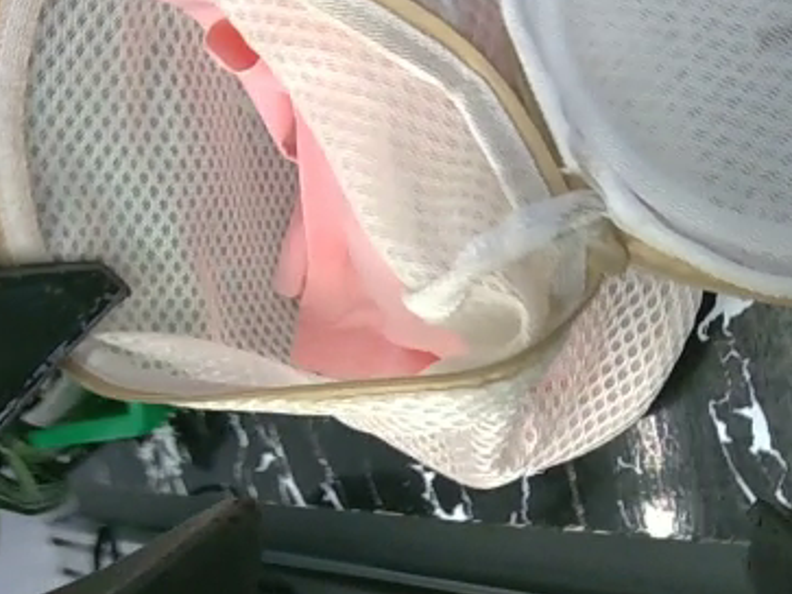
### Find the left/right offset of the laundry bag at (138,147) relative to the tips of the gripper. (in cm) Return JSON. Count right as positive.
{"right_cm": -10.8}

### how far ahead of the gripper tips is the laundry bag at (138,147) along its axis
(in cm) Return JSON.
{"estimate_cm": 14.3}

